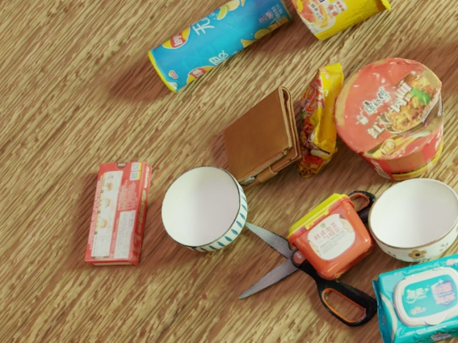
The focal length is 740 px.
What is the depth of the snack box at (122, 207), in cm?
107.5
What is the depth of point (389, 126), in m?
0.892
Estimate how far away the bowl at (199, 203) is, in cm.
100.9
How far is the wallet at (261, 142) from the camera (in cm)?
100.9
